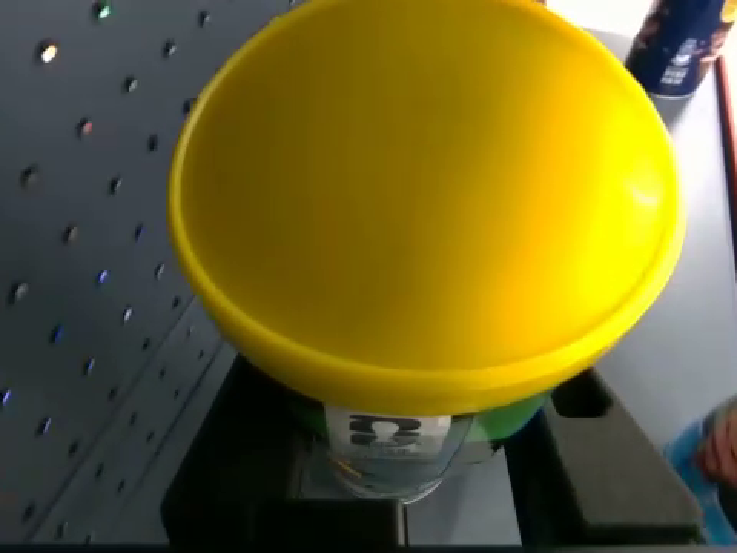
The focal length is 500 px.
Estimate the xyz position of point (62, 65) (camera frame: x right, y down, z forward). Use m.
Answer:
(-0.110, -0.076, 0.177)

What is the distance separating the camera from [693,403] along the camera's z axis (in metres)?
0.262

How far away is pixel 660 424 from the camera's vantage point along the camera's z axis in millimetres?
256

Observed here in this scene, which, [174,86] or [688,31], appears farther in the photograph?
[688,31]

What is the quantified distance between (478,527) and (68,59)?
25.8 cm

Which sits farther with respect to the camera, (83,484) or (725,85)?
(725,85)

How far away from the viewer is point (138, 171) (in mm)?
214

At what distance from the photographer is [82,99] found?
0.186 metres

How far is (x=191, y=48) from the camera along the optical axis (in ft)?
0.765

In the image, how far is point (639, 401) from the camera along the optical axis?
0.869ft

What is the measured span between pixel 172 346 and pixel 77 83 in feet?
0.415

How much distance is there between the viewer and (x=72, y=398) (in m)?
0.201

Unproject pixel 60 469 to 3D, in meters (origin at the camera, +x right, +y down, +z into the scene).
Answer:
(-0.126, 0.079, 0.201)

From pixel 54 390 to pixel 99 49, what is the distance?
13.3cm

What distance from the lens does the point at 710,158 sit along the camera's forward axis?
387mm

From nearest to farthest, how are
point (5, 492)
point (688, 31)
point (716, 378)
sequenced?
point (5, 492)
point (716, 378)
point (688, 31)

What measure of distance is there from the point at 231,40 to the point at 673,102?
1.252 ft
